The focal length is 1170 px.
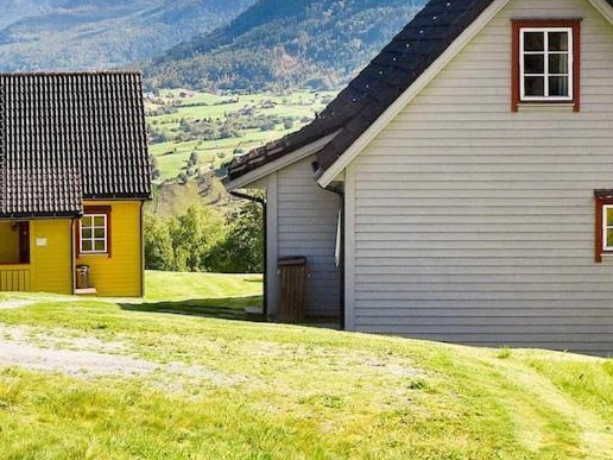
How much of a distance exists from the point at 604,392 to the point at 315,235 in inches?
341

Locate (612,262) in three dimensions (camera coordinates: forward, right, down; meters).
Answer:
(21.74, 5.66, 0.59)

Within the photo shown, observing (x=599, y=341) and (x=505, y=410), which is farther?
(x=599, y=341)

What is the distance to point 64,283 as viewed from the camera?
30.6m

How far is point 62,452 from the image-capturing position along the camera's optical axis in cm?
1075

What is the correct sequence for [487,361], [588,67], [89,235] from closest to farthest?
[487,361], [588,67], [89,235]

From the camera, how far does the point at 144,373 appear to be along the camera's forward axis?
14.4 meters

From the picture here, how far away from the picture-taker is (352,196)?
70.2ft

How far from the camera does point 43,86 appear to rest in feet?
111

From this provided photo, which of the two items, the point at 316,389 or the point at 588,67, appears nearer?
the point at 316,389

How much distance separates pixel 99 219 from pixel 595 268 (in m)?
15.0

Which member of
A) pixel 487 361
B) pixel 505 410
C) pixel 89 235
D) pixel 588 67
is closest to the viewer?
pixel 505 410

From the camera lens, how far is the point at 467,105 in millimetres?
21386

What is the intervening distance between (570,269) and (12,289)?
1533cm

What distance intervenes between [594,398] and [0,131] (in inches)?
854

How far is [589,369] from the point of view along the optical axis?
690 inches

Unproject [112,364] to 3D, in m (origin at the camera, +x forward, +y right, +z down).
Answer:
(14.96, -2.49, 1.72)

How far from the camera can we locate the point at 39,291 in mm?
30118

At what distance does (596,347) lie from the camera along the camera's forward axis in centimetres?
2180

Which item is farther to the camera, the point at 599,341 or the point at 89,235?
the point at 89,235

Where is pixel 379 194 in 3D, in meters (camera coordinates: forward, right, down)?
(21.39, 1.34, -0.65)

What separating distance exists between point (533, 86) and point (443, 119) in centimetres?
177

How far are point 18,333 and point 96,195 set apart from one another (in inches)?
553
